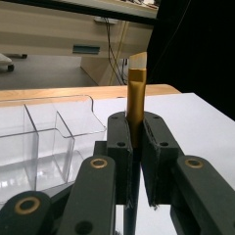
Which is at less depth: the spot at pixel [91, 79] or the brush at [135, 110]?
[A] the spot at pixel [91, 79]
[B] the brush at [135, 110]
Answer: B
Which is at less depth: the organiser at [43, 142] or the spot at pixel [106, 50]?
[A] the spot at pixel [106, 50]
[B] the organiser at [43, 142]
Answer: B
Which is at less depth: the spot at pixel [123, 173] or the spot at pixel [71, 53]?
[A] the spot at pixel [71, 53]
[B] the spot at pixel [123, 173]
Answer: B
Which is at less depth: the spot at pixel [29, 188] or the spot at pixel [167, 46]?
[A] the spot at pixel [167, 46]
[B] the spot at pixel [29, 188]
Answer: B
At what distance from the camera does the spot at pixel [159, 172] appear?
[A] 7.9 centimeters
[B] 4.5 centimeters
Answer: A
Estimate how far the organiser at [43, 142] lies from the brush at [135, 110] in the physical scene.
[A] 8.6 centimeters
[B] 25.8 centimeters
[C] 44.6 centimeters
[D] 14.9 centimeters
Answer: D
